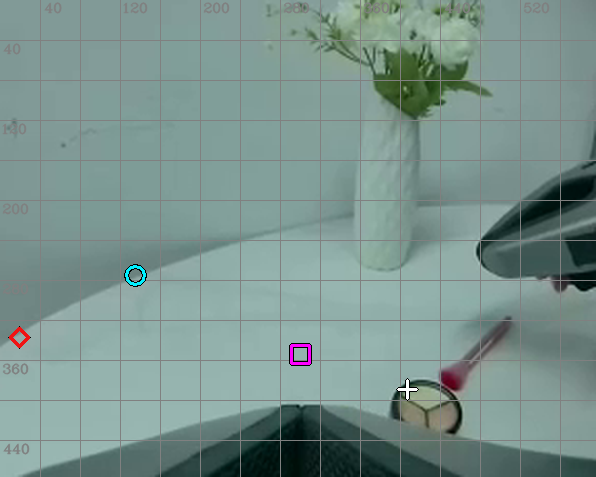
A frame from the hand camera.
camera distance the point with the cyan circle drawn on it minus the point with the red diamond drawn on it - 141 mm.
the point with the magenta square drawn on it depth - 256 mm.
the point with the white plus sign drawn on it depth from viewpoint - 198 mm.
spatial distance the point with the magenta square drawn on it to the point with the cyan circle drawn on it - 284 mm.
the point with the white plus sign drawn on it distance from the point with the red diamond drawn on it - 399 mm.
